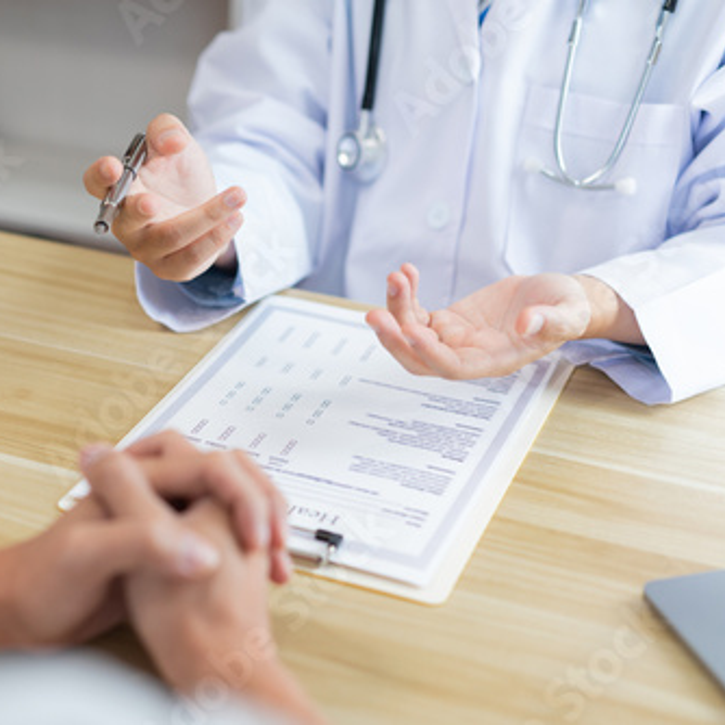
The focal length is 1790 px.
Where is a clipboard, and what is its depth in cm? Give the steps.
Position in the image: (337, 537)
Endpoints: (176, 389), (502, 498)
Apparent span = √((502 - 176)² + (498 - 389)²) = 344 px
True span ≈ 19.9 cm
Distance = focal length · true span / apparent span = 1790 · 19.9 / 344 = 103.5 cm
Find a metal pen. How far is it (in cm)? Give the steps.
Position in the image: (122, 183)
Endpoints: (98, 233), (144, 133)
Apparent span = √((144 - 98)² + (233 - 133)²) = 110 px
True span ≈ 7.5 cm
Distance = focal length · true span / apparent span = 1790 · 7.5 / 110 = 122.0 cm
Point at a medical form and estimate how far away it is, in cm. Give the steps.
Position in the image: (363, 437)
Endpoints: (194, 372), (502, 493)
Apparent span = √((502 - 194)² + (493 - 372)²) = 331 px
True span ≈ 20.6 cm
Distance = focal length · true span / apparent span = 1790 · 20.6 / 331 = 111.4 cm
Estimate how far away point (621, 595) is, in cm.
97.7
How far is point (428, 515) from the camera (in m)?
1.031
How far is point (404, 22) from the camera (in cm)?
143.5
